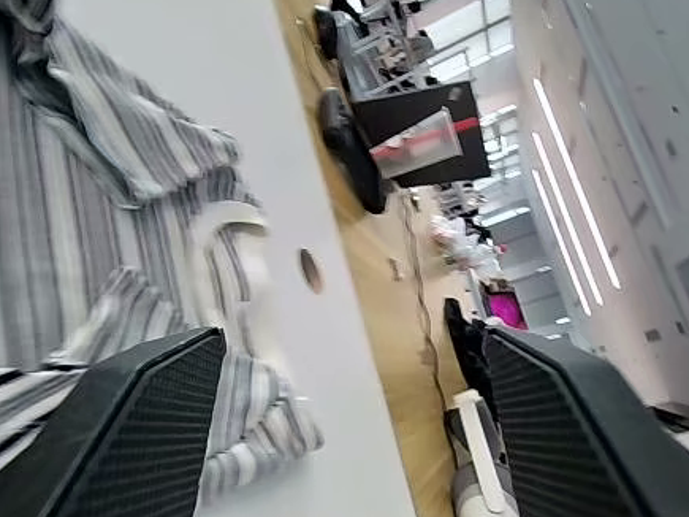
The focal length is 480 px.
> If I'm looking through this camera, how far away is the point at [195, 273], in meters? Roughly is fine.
0.29 meters
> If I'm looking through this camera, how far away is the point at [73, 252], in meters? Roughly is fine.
0.22 meters
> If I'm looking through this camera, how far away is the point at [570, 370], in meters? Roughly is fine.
0.07 meters
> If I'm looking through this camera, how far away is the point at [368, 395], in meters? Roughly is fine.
0.49 meters
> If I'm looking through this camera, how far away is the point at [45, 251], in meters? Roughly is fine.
0.21 meters
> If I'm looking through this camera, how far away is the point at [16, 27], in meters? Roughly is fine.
0.24 meters
